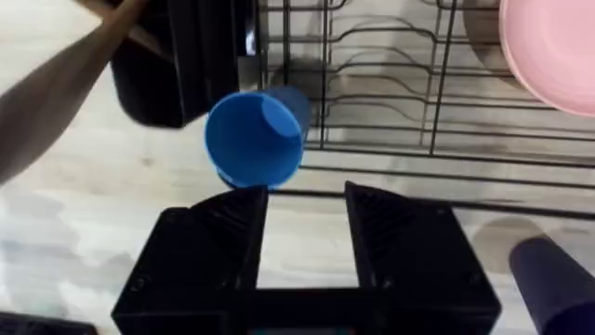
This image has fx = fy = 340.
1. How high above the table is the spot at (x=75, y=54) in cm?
17.8
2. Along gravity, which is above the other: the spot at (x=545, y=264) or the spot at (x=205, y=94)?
spot at (x=205, y=94)
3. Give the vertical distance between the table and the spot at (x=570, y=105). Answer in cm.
4.5
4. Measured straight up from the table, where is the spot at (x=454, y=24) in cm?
0.0
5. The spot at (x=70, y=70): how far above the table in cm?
18.5
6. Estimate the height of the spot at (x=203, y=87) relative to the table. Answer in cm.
10.5
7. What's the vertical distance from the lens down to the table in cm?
35.1
